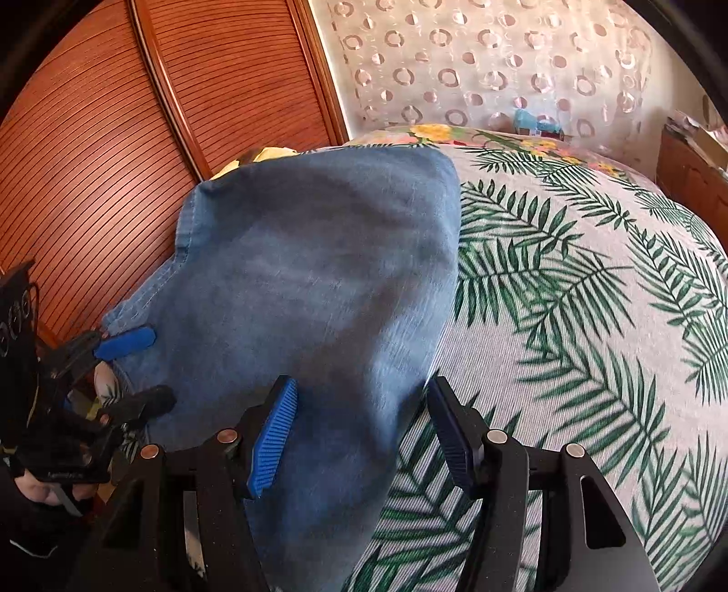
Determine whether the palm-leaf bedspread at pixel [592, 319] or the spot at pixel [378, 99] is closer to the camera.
palm-leaf bedspread at pixel [592, 319]
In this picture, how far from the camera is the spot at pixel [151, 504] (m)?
0.04
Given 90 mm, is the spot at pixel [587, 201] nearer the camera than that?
No
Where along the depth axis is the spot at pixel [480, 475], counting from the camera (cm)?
7
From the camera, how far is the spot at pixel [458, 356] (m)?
0.13
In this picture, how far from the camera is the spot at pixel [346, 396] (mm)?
111
